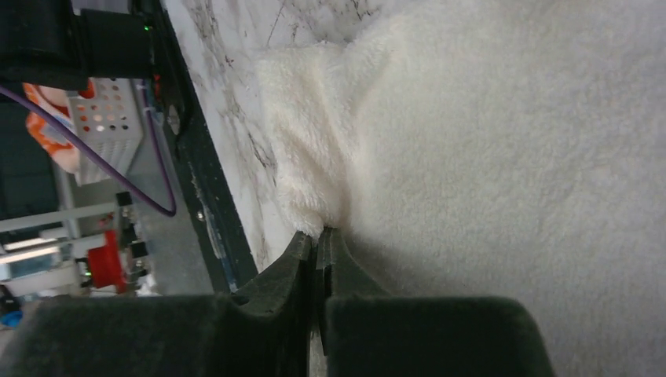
Q1. In terms of distance to the camera, which is greater: the surface at <43, 228> or the surface at <364, 317>?
A. the surface at <364, 317>
B. the surface at <43, 228>
A1. B

Q2. How far are the surface at <279, 144> and the surface at <65, 232> from each other?
A. 615.5 cm
B. 211.2 cm
C. 360.6 cm
A2. B

Q3. I'd like the distance from the camera to the surface at <148, 173>.
A. 109.1 cm
B. 54.2 cm
A3. B

Q4. Please report the distance between the lens and the surface at <65, 232>.
A. 39.2 cm
B. 82.5 cm
C. 173.6 cm
D. 18.6 cm
A4. C

Q5. Measure how far the surface at <364, 317> and the surface at <204, 204> are from each other.
A. 17.7 cm
B. 33.5 cm
C. 63.1 cm
D. 9.4 cm
A5. B

Q6. Which of these two is further from the camera: the surface at <279, 144>, the surface at <204, 204>?
A. the surface at <279, 144>
B. the surface at <204, 204>
A6. B

Q7. the surface at <633, 73> further than 3 cm from cam
A. Yes
B. No
A7. A

